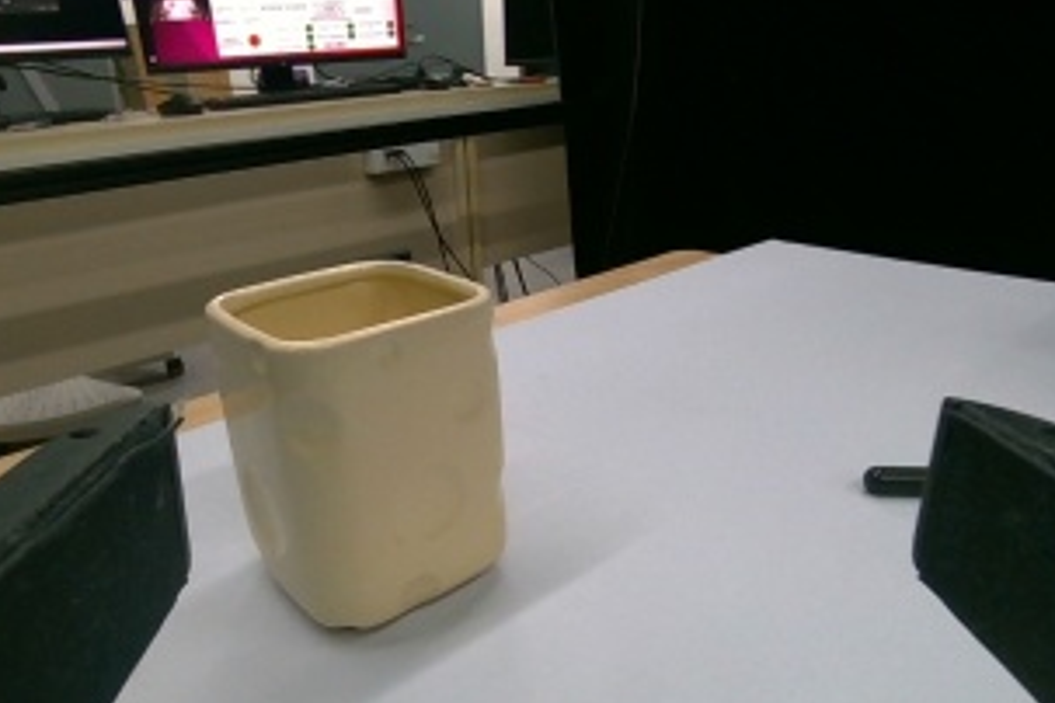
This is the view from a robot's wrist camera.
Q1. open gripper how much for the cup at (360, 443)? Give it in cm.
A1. Around 9.4cm across.

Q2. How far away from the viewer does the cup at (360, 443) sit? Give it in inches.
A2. Roughly 9.1in from the viewpoint.

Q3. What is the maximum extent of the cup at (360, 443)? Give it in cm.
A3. I'd say 13.4cm.

